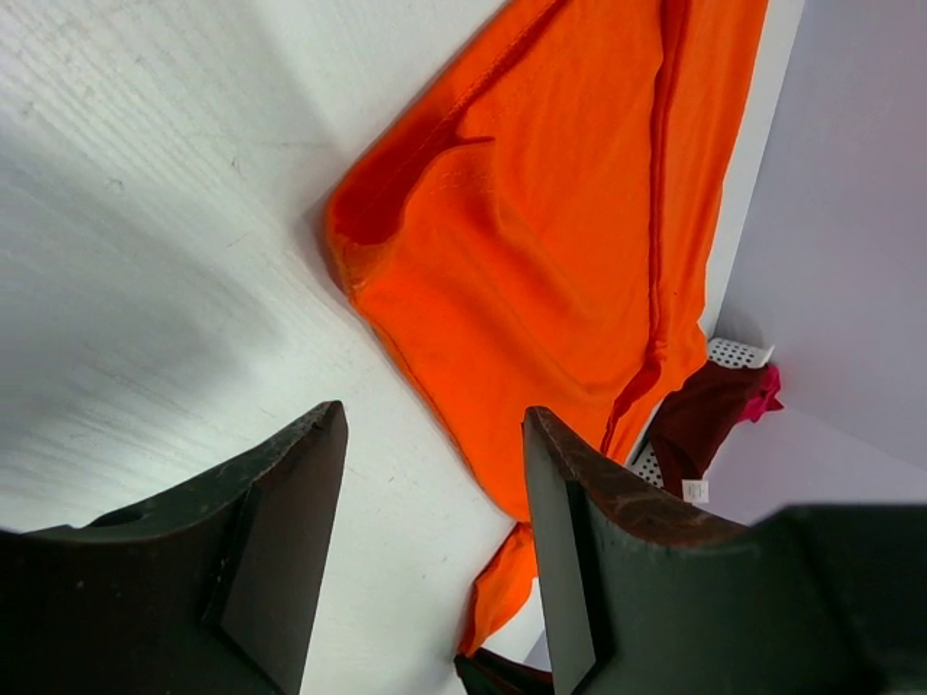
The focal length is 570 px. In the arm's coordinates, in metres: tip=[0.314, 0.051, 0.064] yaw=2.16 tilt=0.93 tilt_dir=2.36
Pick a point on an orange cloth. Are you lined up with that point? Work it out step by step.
Orange cloth: at (519, 235)
Where the gripper would land if lowered straight down: (309, 344)
Offset right in the image ≈ 0.089 m
Offset up in the image ≈ 0.002 m
Image right, in the arm's axes = (cos(yaw), sin(yaw)) = (cos(2.16), sin(2.16)) = (-0.556, 0.831)
Image up, in the arm's axes = (-sin(yaw), cos(yaw)) = (-0.831, -0.556)
Move = offset right · image right + offset up · image up = 0.089 · (-0.556, 0.831) + 0.002 · (-0.831, -0.556) = (-0.051, 0.073) m
Goal = tip + move = (0.314, 0.051) + (-0.051, 0.073) = (0.263, 0.124) m
Distance to move = √((-0.051)² + 0.073²) = 0.089 m
Lined up (within 0.02 m)? 0.089 ≥ 0.02, so no
